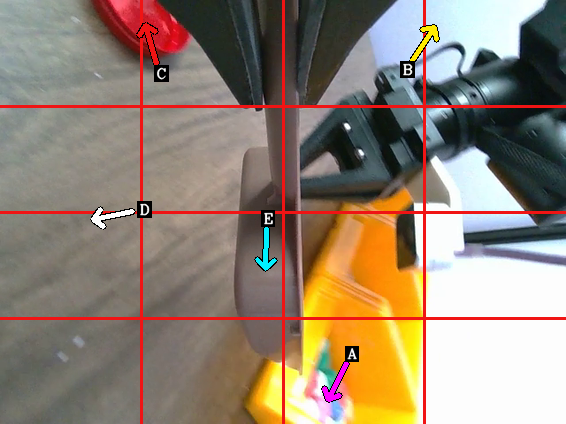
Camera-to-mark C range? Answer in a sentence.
The depth of mark C is 200 mm.

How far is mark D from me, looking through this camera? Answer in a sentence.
From the lens, mark D is about 168 mm away.

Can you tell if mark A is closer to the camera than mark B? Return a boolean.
true

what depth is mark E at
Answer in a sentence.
The distance from the camera to mark E comes out to 111 mm.

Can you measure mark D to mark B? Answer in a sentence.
Mark D and mark B sit about 800 mm from each other.

